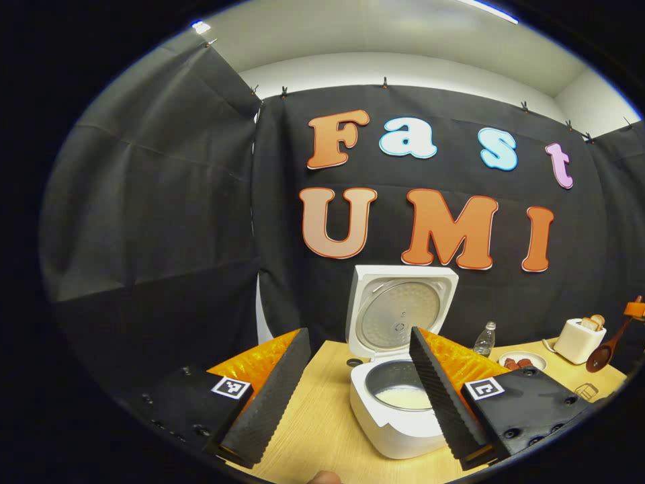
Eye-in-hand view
What's the 3D distance the spot at pixel column 494, row 368 to the spot at pixel column 343, row 286? (in cm) Just the number.
76.0
How far away from the viewer does the spot at pixel column 343, row 286 sit? (in cm) Just the number.
81.1
In terms of depth, which comes first from the camera: the spot at pixel column 349, row 82 or the spot at pixel column 494, row 368?
spot at pixel column 494, row 368
Estimate the distance between the camera and the spot at pixel column 281, row 355. (in cm) Just the number.
10.9
Estimate how far from the lens the spot at pixel column 288, row 158 is. (in cm) Just the number.
88.2
